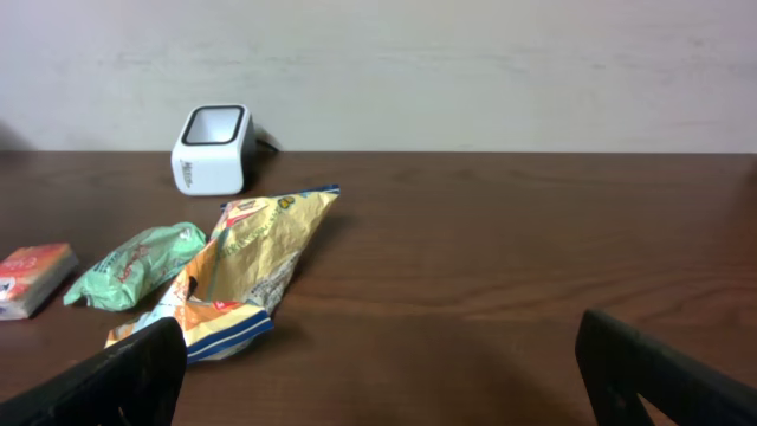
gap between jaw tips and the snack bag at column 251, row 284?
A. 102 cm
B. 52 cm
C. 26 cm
C.
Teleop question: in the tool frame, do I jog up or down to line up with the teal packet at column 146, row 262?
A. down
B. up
A.
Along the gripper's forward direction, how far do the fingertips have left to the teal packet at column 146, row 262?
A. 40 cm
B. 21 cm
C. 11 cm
B.
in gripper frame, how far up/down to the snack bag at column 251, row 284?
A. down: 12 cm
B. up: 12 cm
A.
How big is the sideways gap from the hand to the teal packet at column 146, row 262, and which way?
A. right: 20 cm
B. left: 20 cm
B.
